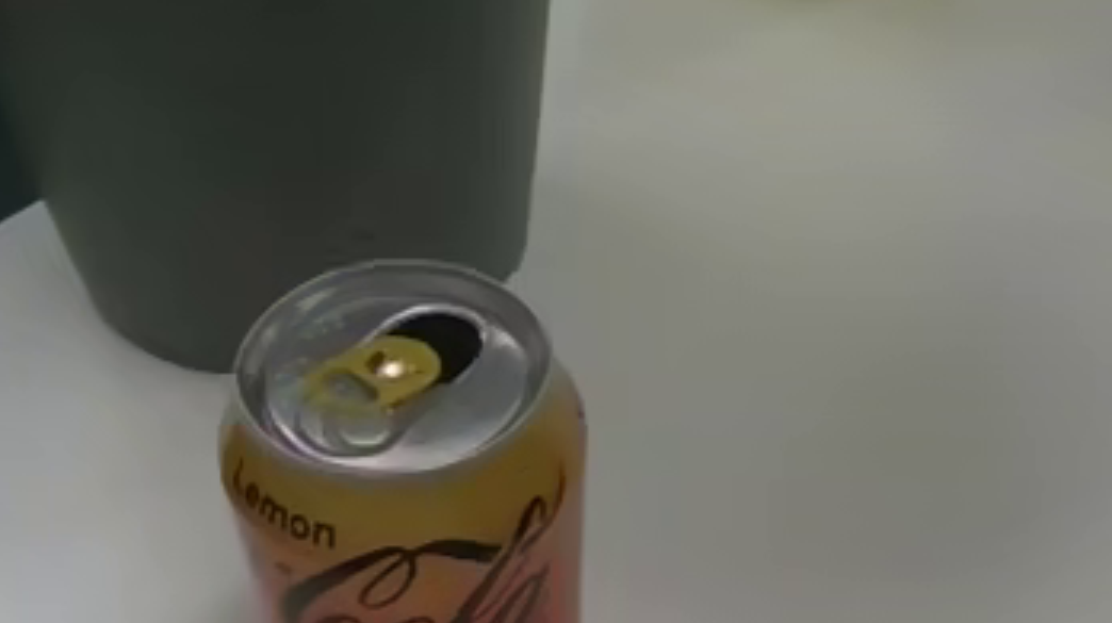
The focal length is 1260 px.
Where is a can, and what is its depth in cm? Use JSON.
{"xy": [407, 493], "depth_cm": 20.2}
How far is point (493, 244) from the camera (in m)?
0.406
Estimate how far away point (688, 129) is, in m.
0.489
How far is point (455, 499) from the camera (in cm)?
20.4
